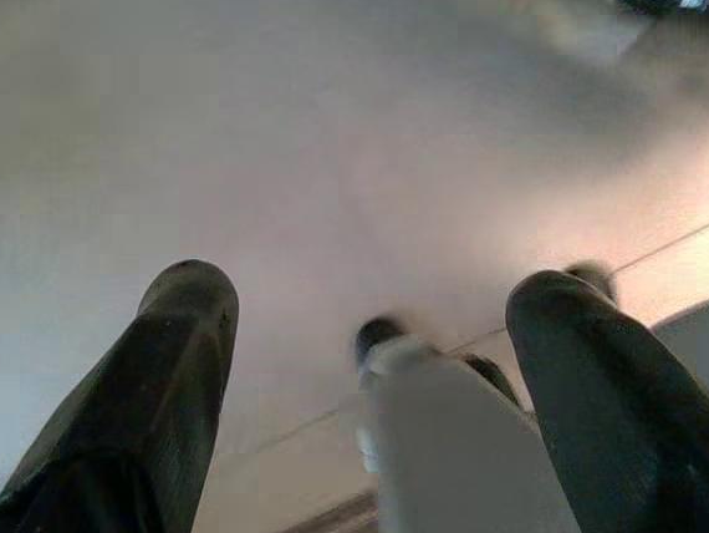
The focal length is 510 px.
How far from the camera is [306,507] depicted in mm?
637

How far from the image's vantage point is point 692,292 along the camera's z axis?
2.019 feet

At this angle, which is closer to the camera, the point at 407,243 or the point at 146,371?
the point at 146,371

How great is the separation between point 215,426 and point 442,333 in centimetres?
55.8

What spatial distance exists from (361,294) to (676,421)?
0.56m

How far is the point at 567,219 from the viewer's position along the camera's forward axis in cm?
61.4

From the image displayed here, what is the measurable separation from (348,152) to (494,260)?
220 millimetres

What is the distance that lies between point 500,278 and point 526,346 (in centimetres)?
54.1

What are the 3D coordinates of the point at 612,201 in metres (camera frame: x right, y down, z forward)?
(0.308, -0.078, 0.612)

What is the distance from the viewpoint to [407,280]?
24.51 inches

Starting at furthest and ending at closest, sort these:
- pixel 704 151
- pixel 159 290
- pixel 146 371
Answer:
pixel 704 151
pixel 159 290
pixel 146 371

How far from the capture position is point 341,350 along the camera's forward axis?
2.056 ft

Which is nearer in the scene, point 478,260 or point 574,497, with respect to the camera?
point 574,497

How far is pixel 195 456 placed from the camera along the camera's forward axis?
2.79 inches

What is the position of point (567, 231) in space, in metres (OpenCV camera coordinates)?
(0.256, -0.043, 0.615)

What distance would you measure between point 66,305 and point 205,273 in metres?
0.63

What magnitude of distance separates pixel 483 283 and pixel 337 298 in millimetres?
178

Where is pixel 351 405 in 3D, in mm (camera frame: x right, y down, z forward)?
(-4, 172, 629)

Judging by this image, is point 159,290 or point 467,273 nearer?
point 159,290

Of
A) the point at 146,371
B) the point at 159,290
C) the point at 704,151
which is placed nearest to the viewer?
the point at 146,371

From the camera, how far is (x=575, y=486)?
0.08 m

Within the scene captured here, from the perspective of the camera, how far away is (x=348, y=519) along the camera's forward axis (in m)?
0.64

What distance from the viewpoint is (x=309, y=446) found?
0.63 m
